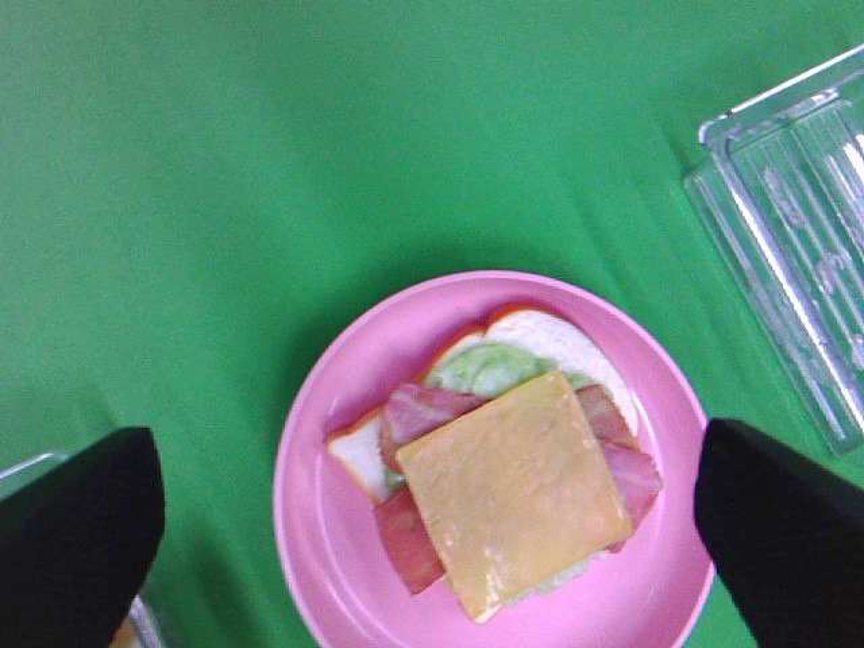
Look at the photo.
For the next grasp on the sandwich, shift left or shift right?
Right.
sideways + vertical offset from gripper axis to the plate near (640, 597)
Right: 10.4 cm / down: 18.0 cm.
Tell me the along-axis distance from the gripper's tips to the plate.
About 14.9 cm.
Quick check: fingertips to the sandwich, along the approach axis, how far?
About 15.2 cm.
